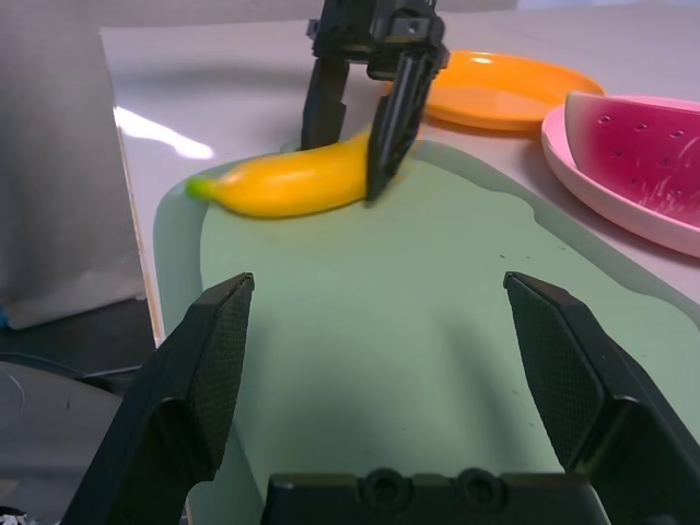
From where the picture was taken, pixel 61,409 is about 34.9 cm away.
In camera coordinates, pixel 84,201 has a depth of 85.3 cm.
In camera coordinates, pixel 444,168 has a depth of 28.8 cm.
